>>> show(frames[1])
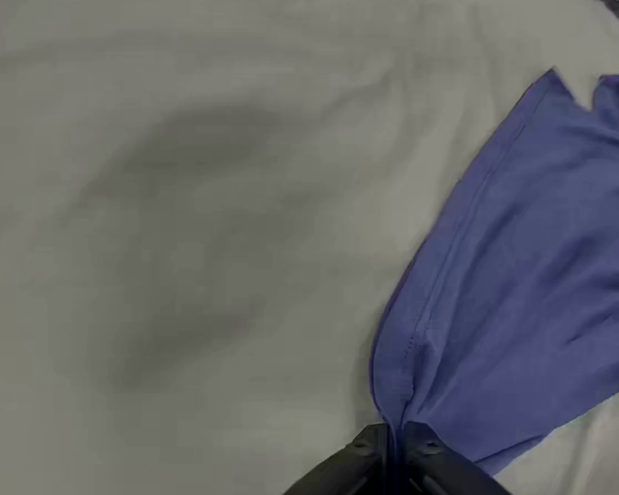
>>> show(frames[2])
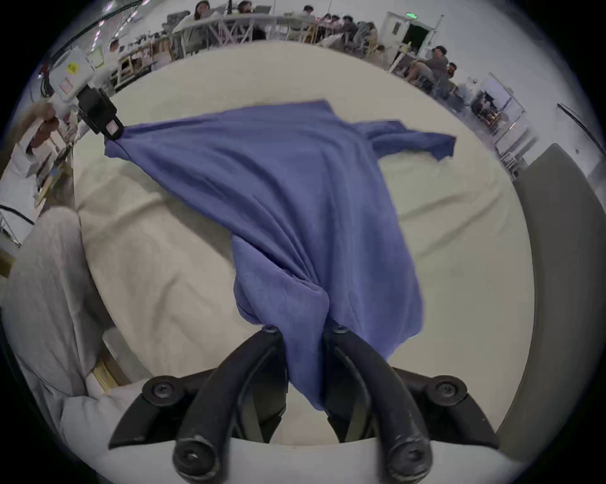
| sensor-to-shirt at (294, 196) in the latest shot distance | 13.3cm |
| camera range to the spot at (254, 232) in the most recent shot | 12.1cm |
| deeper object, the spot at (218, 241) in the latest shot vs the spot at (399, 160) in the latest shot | the spot at (399, 160) in the latest shot |
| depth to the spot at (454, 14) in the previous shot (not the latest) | 24.1cm |
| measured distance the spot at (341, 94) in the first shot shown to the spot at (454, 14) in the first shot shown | 19.2cm |
